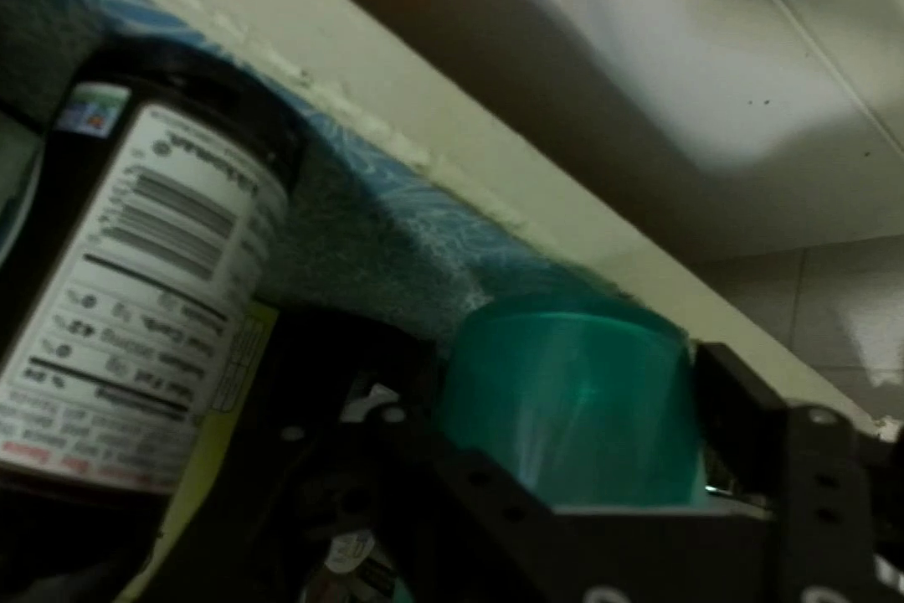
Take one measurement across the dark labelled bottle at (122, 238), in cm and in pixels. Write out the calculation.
Actual size ≈ 7.7 cm
Edge pixels: (21, 488), (199, 51)
Size in the image = √((199 − 21)² + (488 − 51)²) = 472 px
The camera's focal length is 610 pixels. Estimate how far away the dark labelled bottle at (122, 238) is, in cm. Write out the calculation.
Distance from the camera = focal length × actual size ÷ size in the image = 610 × 7.7 ÷ 472 = 10.0 cm
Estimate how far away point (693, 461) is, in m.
0.147
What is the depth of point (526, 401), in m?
0.142
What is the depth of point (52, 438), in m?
0.091
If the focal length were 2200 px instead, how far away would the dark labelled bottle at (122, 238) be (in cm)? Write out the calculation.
Distance from the camera = focal length × actual size ÷ size in the image = 2200 × 7.7 ÷ 472 = 35.9 cm
